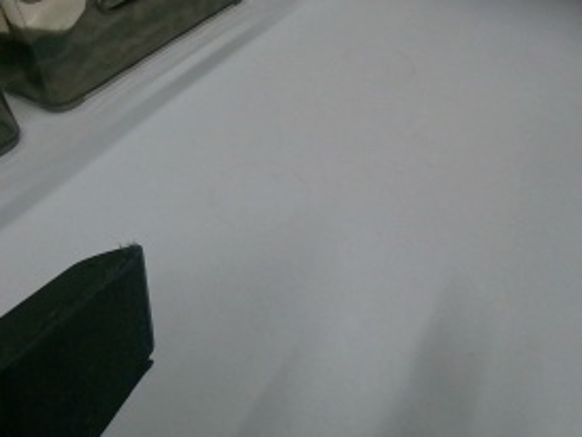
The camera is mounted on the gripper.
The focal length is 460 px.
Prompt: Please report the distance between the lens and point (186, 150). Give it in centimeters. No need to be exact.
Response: roughly 21 cm

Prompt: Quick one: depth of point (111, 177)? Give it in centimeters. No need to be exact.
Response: roughly 19 cm

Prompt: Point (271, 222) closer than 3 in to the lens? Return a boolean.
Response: false

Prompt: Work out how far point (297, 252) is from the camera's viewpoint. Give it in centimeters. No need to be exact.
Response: roughly 17 cm

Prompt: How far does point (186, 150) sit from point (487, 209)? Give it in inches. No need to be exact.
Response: roughly 5 in

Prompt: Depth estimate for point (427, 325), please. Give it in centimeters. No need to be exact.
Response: roughly 15 cm

